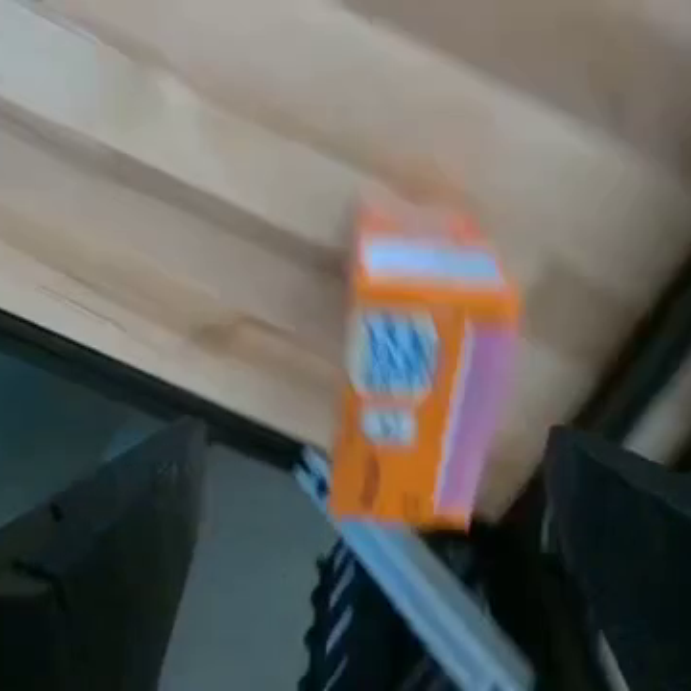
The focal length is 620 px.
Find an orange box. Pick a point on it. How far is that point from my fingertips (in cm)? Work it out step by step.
Where the fingertips would meet: pixel (380, 453), depth ≈ 10.9 cm
Orange box: pixel (436, 306), depth ≈ 15.7 cm
Forward = object depth − fingertip depth = 15.7 − 10.9 = 4.8 cm
Right of the fingertips ≈ 1.9 cm
Down from the fingertips ≈ -2.9 cm
Total distance = √(forward² + right² + down²) = √(4.8² + 1.9² + (-2.9)²) = 5.9 cm
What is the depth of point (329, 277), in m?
0.290
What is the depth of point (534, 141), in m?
0.254
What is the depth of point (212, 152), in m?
0.273
